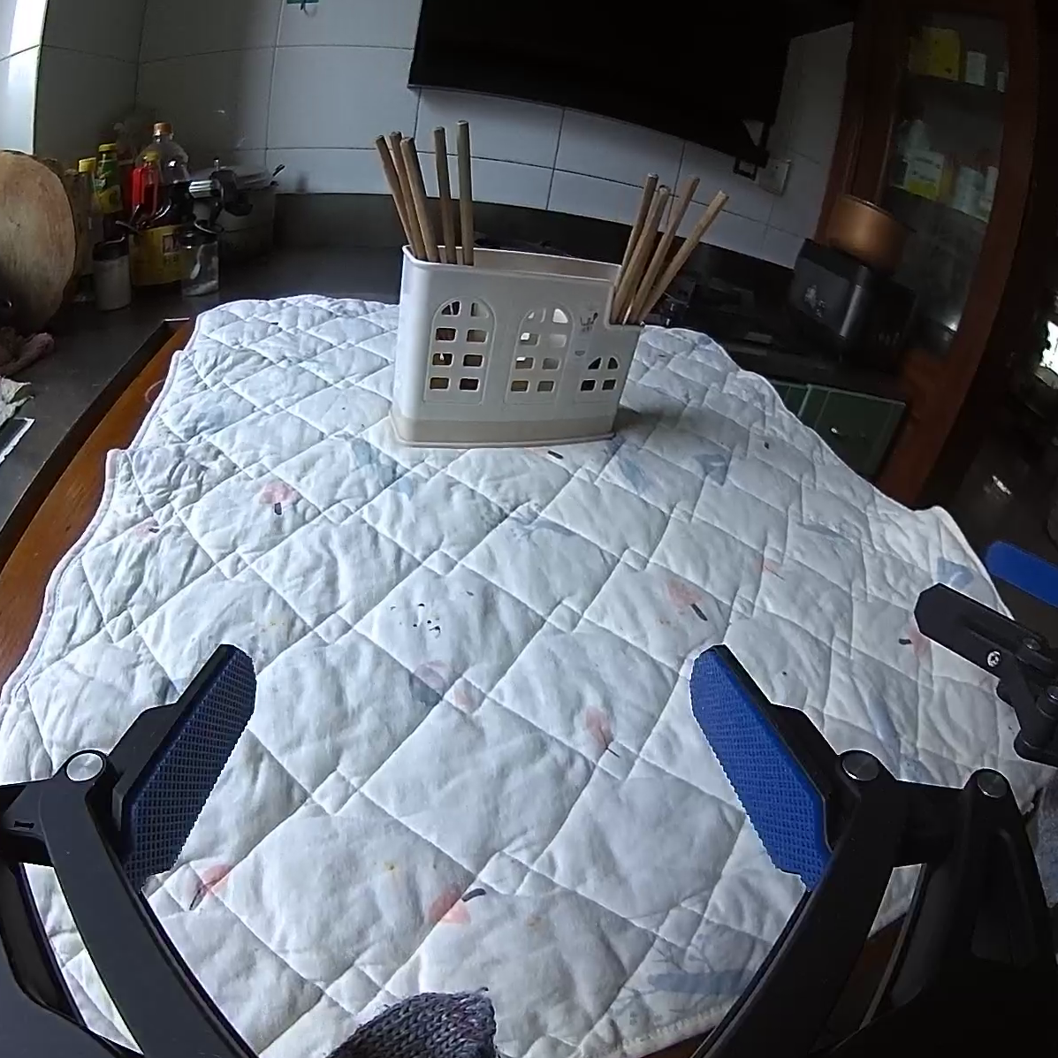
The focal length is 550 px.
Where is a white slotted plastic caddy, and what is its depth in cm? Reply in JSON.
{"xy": [509, 350], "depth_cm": 38.3}
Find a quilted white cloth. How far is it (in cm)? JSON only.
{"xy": [469, 785], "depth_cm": 20.7}
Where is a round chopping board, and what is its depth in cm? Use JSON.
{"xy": [33, 262], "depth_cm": 50.0}
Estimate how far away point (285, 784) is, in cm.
19.5
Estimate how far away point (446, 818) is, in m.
0.19
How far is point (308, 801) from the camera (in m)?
0.19
